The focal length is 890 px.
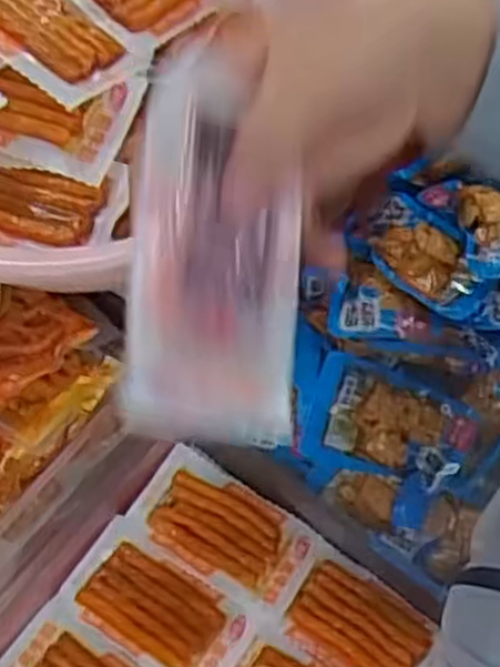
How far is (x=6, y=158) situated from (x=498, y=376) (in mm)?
323

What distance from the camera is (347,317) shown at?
21.85 inches

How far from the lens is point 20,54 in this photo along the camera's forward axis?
1.536ft

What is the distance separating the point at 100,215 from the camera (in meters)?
0.469

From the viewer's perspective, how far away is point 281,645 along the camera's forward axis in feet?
1.789

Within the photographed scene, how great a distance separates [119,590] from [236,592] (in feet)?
0.246

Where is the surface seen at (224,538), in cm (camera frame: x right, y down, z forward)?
(-1.6, 13.4, 57.0)

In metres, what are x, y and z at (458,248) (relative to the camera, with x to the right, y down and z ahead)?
(0.137, -0.055, 0.578)

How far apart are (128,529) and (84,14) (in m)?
0.312

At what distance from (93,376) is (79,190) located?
107 millimetres

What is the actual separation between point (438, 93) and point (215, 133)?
95mm

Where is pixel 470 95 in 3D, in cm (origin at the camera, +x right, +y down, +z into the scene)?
(8.5, -9.1, 34.3)

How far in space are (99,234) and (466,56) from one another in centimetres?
21.0

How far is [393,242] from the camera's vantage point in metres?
0.572

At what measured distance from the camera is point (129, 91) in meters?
0.486

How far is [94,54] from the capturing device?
0.483 metres

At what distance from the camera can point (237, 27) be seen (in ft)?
1.804

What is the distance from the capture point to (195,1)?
21.14 inches
